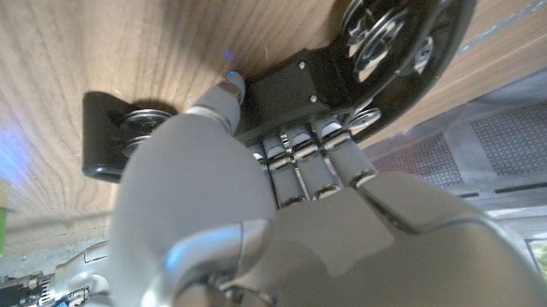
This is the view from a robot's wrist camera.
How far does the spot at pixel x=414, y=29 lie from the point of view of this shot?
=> 88 millimeters
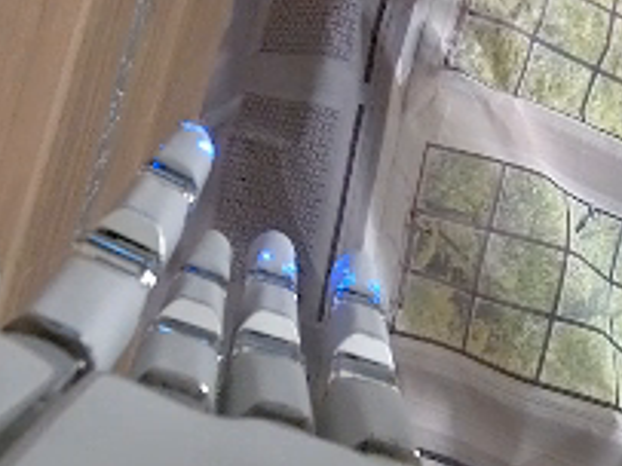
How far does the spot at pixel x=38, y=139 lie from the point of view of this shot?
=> 297 millimeters
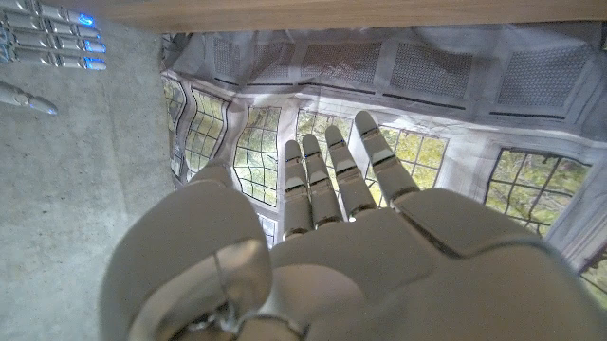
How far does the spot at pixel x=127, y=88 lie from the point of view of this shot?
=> 808 millimeters
